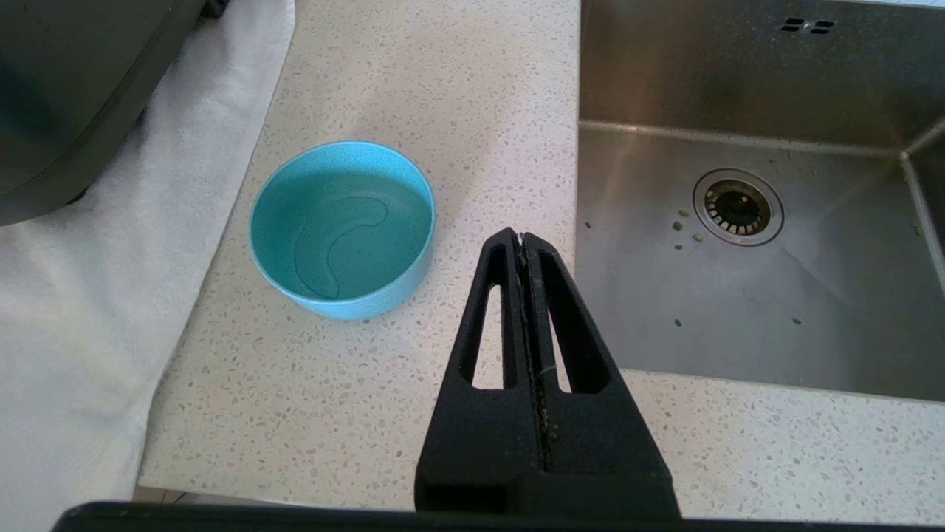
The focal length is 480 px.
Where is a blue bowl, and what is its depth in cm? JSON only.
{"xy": [342, 226], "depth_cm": 33.9}
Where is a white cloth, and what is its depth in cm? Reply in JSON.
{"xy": [74, 332], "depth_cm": 31.1}
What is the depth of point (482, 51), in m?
0.427
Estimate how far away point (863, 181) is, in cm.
67.0
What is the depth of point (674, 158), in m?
0.668
